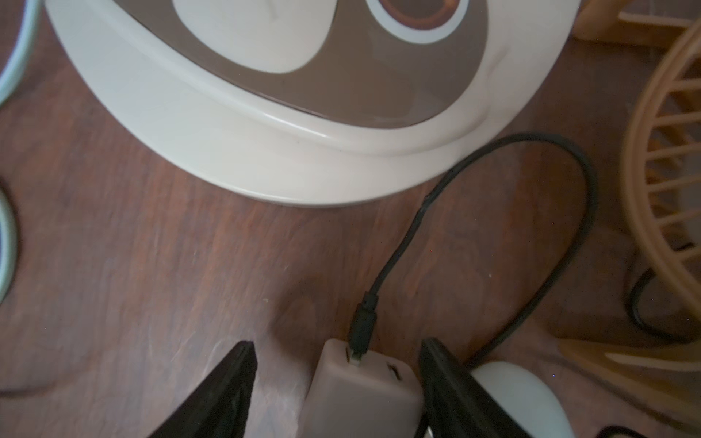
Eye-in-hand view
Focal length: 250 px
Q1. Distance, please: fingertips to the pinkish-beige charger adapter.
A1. 1.6cm.

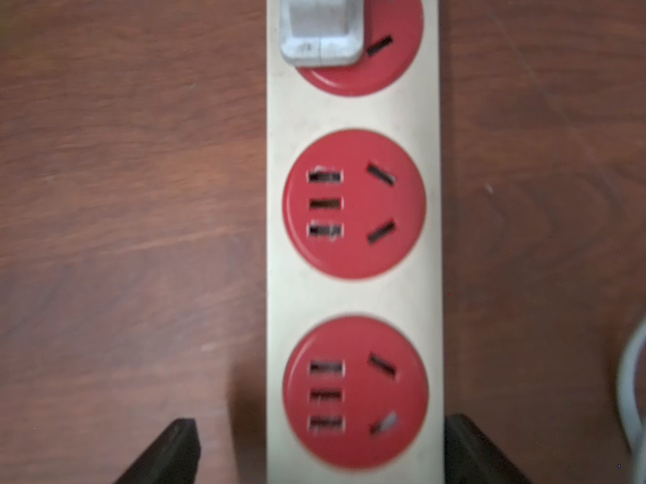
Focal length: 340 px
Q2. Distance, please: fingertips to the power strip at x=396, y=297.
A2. 4.3cm.

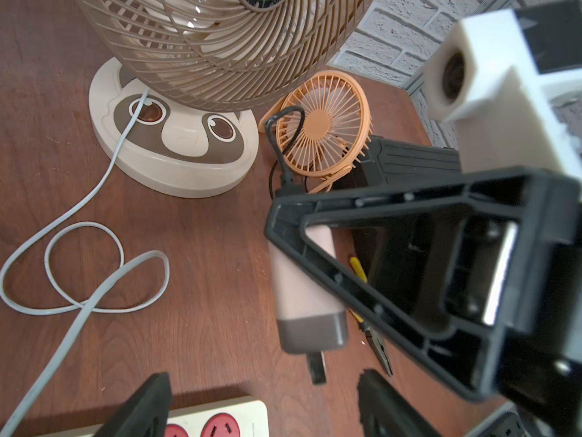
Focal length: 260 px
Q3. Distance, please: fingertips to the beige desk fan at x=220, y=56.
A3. 21.2cm.

